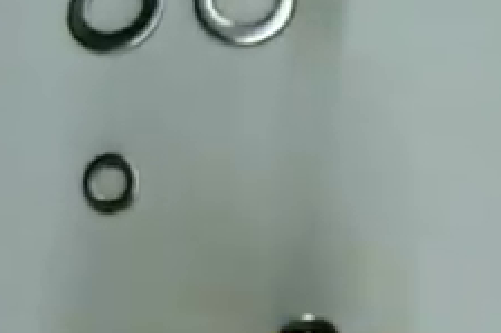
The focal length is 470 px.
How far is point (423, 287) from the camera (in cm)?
13.8
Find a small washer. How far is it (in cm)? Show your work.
Pixel: (222, 27)
Opposite edges: (195, 1), (294, 1)
Apparent size = 294 - 195 = 99 px
True size: about 3.4 cm
Depth = focal length * true size / apparent size = 470 * 3.4 / 99 = 16.1 cm
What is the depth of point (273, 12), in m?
0.156
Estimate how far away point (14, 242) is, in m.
0.133
